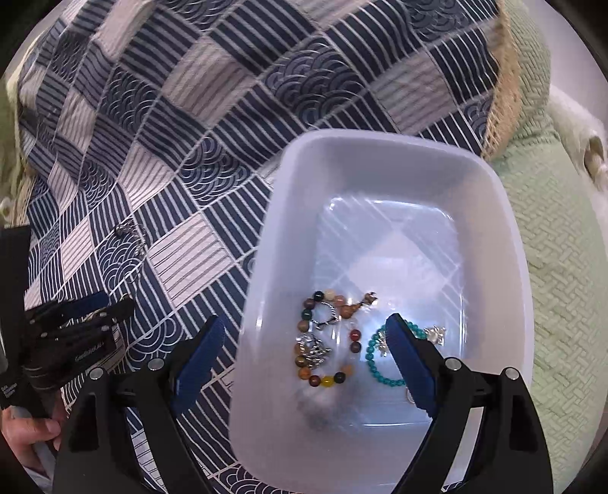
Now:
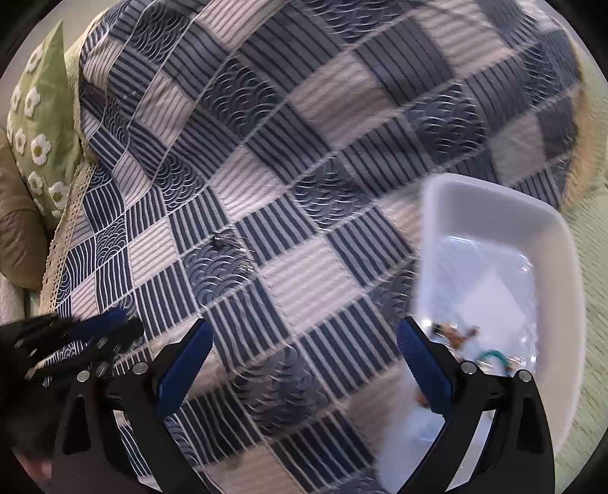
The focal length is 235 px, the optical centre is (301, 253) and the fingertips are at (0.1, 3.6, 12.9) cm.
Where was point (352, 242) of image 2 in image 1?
[229, 215]
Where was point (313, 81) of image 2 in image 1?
[178, 71]
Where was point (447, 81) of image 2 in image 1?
[308, 35]
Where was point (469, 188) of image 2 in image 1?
[345, 140]
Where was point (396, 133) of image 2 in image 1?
[260, 101]
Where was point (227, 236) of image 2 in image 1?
[126, 225]
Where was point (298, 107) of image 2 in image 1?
[169, 97]
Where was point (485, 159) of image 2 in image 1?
[367, 108]
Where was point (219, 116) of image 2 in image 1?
[114, 119]
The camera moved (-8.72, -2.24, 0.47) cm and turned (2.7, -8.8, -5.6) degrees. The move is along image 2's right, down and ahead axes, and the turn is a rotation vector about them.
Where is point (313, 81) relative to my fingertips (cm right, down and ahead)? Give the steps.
In image 1: (178, 71)
Lens distortion: too large to triangulate
Depth ≈ 17.0 cm
Right of the camera ≈ 1.0 cm
Down from the camera ≈ -15.4 cm
From the fingertips = (right, down, depth) − fingertips = (1.0, -15.4, 17.0) − (0.1, 3.6, 12.9) = (0.9, -19.0, 4.1) cm
Is that point where the fingertips would close? no
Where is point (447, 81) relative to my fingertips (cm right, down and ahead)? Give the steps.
In image 1: (308, 35)
Lens distortion: too large to triangulate
Depth ≈ 13.5 cm
Right of the camera ≈ 12.9 cm
Down from the camera ≈ -15.3 cm
From the fingertips = (right, down, depth) − fingertips = (12.9, -15.3, 13.5) − (0.1, 3.6, 12.9) = (12.8, -18.9, 0.6) cm
Is that point where the fingertips would close? no
